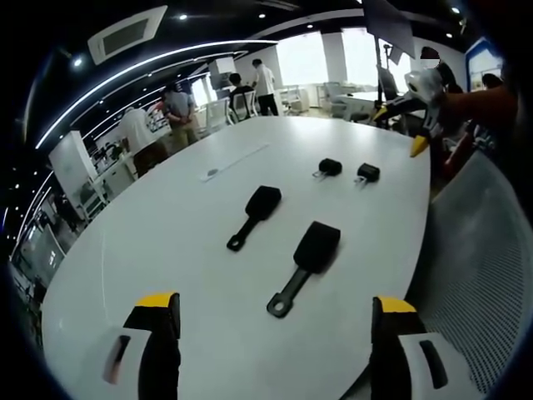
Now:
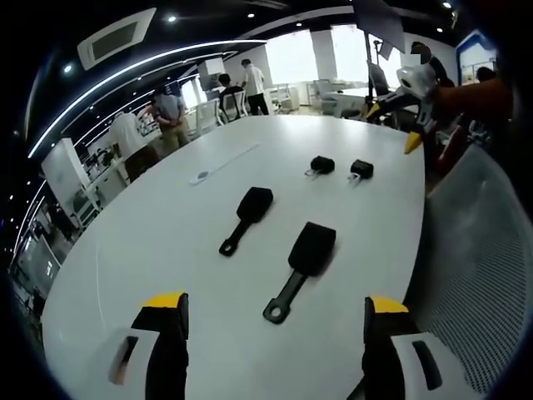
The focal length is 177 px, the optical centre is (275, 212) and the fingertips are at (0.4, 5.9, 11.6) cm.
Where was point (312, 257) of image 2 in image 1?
[317, 255]
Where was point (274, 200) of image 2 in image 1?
[282, 199]
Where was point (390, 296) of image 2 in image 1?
[396, 296]
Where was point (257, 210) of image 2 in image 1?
[265, 208]
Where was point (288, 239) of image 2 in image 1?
[294, 237]
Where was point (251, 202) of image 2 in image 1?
[260, 200]
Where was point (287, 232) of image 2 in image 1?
[293, 231]
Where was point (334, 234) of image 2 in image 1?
[339, 234]
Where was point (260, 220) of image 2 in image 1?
[267, 218]
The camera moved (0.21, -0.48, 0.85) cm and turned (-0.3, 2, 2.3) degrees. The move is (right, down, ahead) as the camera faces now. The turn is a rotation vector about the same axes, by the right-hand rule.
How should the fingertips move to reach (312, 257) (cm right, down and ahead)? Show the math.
In image 1: (317, 255)
Lens distortion: small
With the camera's turn undone = (317, 255) rotated by (0.3, -2, -2.3) degrees = (312, 252)
Shift in y = 252 - 257 = -5 px, too small to triangulate
Estimated depth ≈ 23.0 cm
Right of the camera ≈ 5.1 cm
Down from the camera ≈ 6.0 cm
Offset = (right, down, depth) - fingertips = (5.1, 6.0, 23.0) - (0.4, 5.9, 11.6) = (4.7, 0.1, 11.4) cm
Would the fingertips close on that exact spot? no
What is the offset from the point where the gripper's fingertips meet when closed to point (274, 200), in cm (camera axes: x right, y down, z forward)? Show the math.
In image 1: (282, 199)
Lens distortion: small
With the camera's turn undone = (282, 199) rotated by (0.3, -2, -2.3) degrees = (275, 198)
Shift in y = 198 - 200 = -2 px, too small to triangulate
Estimated depth ≈ 37.0 cm
Right of the camera = (x - centre x) · depth / focal length = (274 - 275) · 37.0 / 177 = -0.2 cm
Down from the camera = (y - centre y) · depth / focal length = (200 - 212) · 37.0 / 177 = -2.5 cm
Offset = (right, down, depth) - fingertips = (-0.2, -2.5, 37.0) - (0.4, 5.9, 11.6) = (-0.6, -8.4, 25.4) cm
Would the fingertips close on that exact spot? no
